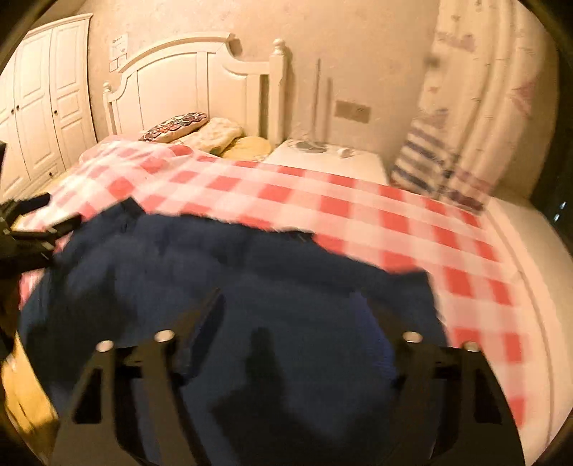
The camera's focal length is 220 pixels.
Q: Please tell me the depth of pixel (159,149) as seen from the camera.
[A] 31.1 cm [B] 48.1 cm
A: [B]
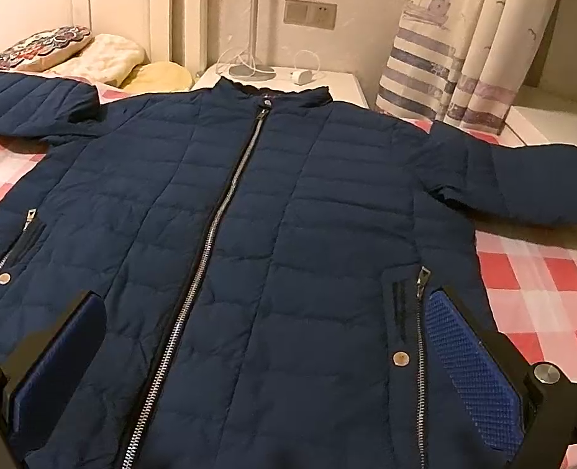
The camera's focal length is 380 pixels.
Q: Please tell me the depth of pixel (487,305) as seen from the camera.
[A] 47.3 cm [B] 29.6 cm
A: [B]
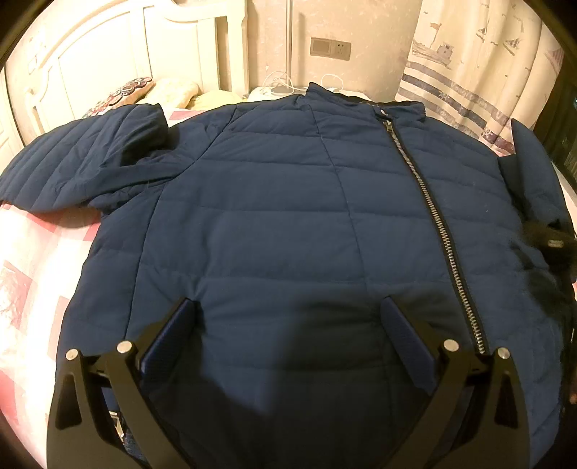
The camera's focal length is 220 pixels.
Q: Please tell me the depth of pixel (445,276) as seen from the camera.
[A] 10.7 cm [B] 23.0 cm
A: [A]
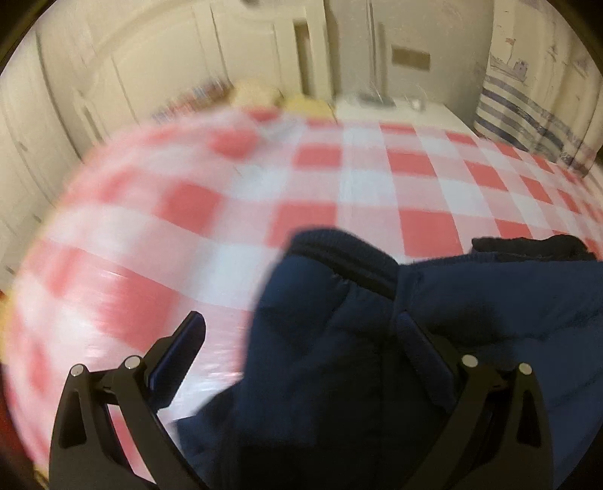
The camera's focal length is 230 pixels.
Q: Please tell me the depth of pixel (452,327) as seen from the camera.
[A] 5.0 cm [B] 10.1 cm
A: [B]
